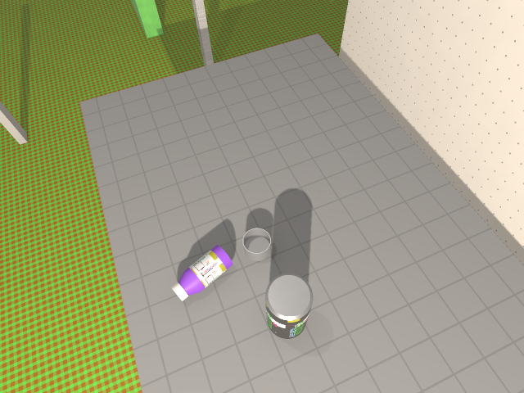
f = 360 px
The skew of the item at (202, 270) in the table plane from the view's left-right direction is 43°.
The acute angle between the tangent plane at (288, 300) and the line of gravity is 90°.
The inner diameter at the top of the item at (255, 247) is 4.8 centimeters.
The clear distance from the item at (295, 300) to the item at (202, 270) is 9.4 centimeters.
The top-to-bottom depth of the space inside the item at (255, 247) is 2.8 centimeters.
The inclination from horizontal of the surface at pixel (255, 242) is 0°.
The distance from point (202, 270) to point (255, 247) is 11.1 centimeters.
